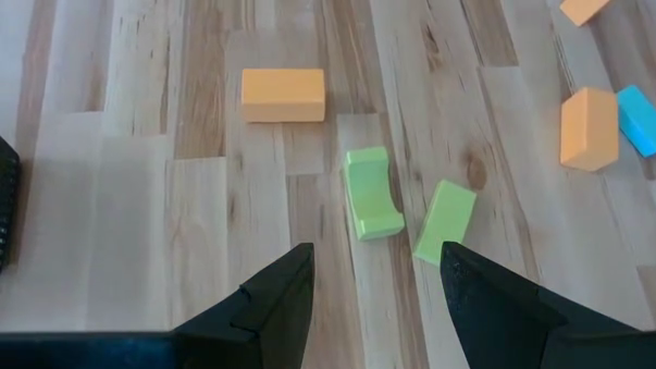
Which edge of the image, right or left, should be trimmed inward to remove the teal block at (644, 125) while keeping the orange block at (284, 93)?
right
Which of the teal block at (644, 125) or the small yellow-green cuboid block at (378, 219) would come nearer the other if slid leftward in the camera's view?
the teal block
